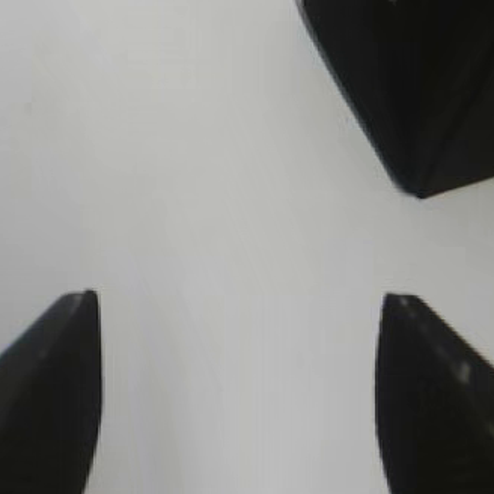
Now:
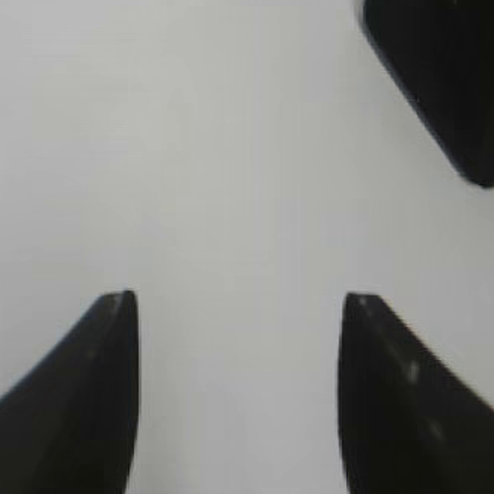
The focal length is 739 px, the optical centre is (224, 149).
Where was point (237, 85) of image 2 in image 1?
[167, 84]
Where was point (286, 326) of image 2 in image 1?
[217, 363]
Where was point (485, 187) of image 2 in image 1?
[421, 197]
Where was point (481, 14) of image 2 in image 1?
[422, 36]
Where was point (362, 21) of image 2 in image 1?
[300, 4]
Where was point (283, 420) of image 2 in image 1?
[212, 464]
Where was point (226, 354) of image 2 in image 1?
[156, 398]
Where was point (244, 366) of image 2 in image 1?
[174, 410]
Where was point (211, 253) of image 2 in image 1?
[141, 286]
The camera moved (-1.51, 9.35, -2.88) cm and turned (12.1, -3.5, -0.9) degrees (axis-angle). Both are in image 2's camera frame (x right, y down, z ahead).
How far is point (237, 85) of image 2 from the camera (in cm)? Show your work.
Match in image 1: (167, 84)
Lens distortion: small
With the camera's turn undone = (167, 84) rotated by (-12.1, 3.5, 0.9) degrees = (212, 240)
Parallax in y = 240 - 85 = 155 px
Pixels from centre = 240 - 149 = 91 px
Depth = (focal length × move down - pixels from centre × move ahead) / parallax = (739 × 9.35 - 91 × (-2.88)) / 155 = (6909.65 - (-262.08)) / 155 = 7171.73 / 155 = 46.3 cm
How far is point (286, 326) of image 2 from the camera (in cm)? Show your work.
Match in image 1: (217, 363)
Lens distortion: small
With the camera's turn undone = (217, 363) rotated by (-12.1, 3.5, 0.9) degrees = (259, 547)
Parallax in y = 547 - 326 = 221 px
Pixels from centre = 547 - 149 = 398 px
Depth = (focal length × move down - pixels from centre × move ahead) / parallax = (739 × 9.35 - 398 × (-2.88)) / 221 = (6909.65 - (-1146.24)) / 221 = 8055.89 / 221 = 36.5 cm
